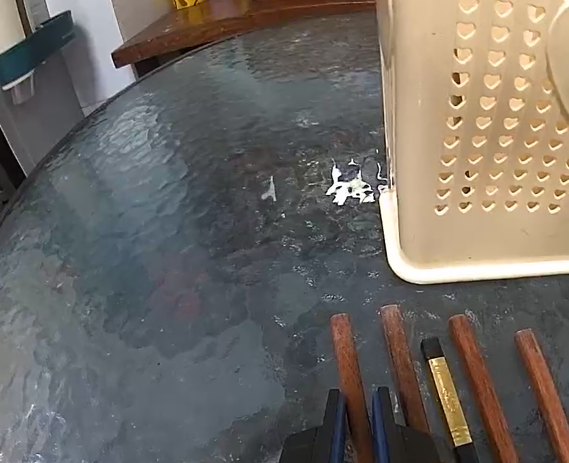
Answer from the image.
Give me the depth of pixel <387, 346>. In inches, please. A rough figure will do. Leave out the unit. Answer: 5
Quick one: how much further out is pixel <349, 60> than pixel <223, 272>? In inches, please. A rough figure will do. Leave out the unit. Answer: 6
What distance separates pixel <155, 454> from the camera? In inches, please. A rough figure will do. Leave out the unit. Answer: 5
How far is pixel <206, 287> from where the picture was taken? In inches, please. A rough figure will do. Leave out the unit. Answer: 7
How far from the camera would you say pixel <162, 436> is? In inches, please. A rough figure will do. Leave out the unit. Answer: 5
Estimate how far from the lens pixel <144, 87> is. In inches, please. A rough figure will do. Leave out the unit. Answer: 16
